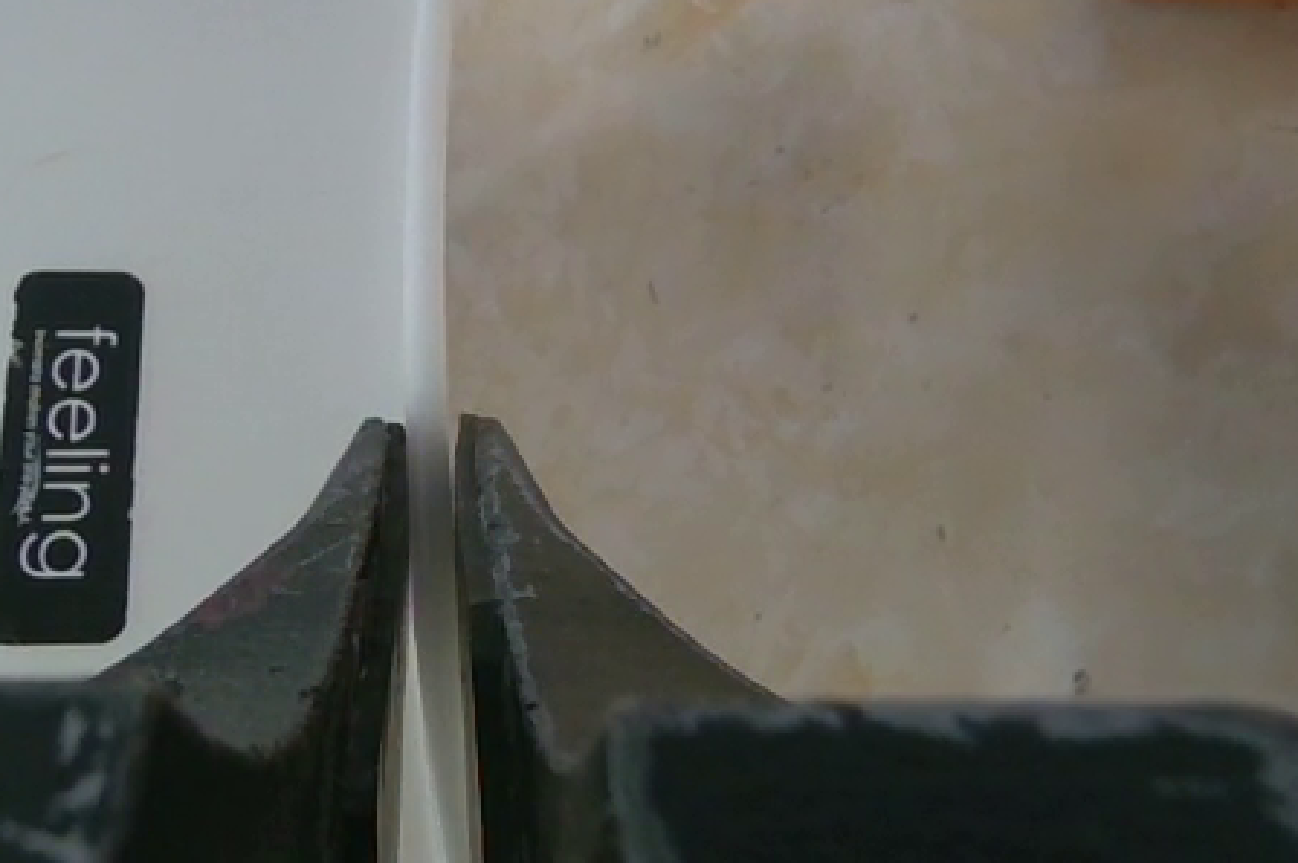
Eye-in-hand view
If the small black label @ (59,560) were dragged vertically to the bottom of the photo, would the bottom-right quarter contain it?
no
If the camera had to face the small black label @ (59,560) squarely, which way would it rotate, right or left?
left
